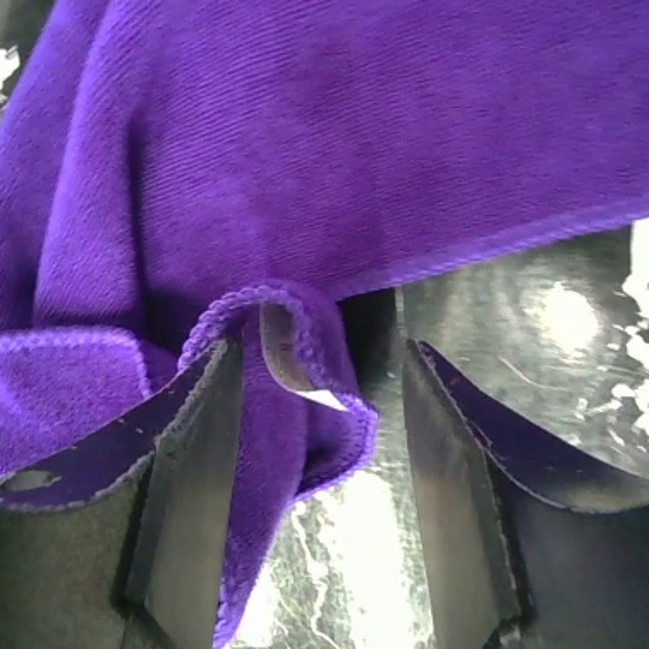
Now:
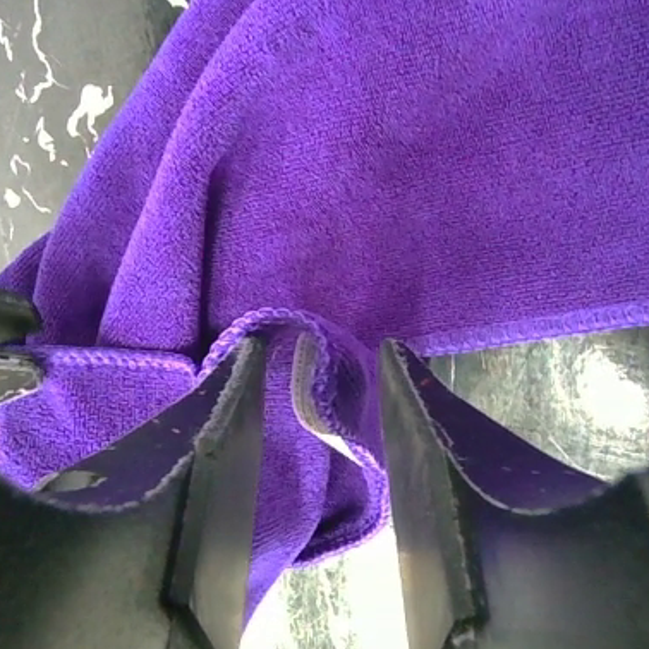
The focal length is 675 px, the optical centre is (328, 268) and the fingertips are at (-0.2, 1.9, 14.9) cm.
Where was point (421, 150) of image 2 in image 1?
[342, 79]
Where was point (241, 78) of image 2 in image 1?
[145, 19]
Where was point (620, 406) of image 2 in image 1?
[565, 316]
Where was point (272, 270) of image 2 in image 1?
[206, 222]
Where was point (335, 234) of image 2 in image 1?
[265, 177]
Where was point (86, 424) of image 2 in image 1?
[34, 408]
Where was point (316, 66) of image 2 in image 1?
out of view
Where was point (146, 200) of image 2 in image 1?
[63, 162]
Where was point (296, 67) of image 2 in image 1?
[202, 3]
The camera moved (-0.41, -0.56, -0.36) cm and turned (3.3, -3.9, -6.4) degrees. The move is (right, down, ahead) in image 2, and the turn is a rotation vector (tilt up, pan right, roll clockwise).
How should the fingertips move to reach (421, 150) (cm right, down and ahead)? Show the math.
In image 1: (342, 79)
Lens distortion: small
Corrected for the turn = (342, 79) rotated by (-3.3, 3.9, 6.4) degrees = (406, 125)
Shift in y = 125 - 150 = -25 px
Pixels from centre = 125 - 268 = -143 px
Depth = (focal length * move down - pixels from centre * move ahead) / shift = (675 * (-0.56) - (-143) * (-0.36)) / (-25) = (-378 - 51.48) / (-25) = -429.48 / (-25) = 17.2 cm
Right of the camera = (x - centre x) * depth / focal length = (421 - 328) * 17.2 / 675 = 2.4 cm
Down from the camera = (y - centre y) * depth / focal length = (150 - 268) * 17.2 / 675 = -3.0 cm
Offset = (right, down, depth) - fingertips = (2.4, -3.0, 17.2) - (-0.2, 1.9, 14.9) = (2.6, -4.9, 2.3) cm
If I closed now, would that point be between the fingertips? no
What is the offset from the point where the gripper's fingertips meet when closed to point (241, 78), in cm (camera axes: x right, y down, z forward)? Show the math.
In image 1: (145, 19)
Lens distortion: small
Corrected for the turn = (145, 19) rotated by (-3.3, 3.9, 6.4) degrees = (222, 50)
Shift in y = 50 - 78 = -28 px
Pixels from centre = 50 - 268 = -218 px
Depth = (focal length * move down - pixels from centre * move ahead) / shift = (675 * (-0.56) - (-218) * (-0.36)) / (-28) = (-378 - 78.48) / (-28) = -456.48 / (-28) = 16.3 cm
Right of the camera = (x - centre x) * depth / focal length = (241 - 328) * 16.3 / 675 = -2.1 cm
Down from the camera = (y - centre y) * depth / focal length = (78 - 268) * 16.3 / 675 = -4.6 cm
Offset = (right, down, depth) - fingertips = (-2.1, -4.6, 16.3) - (-0.2, 1.9, 14.9) = (-1.9, -6.5, 1.4) cm
If I closed now, would that point be between the fingertips? no
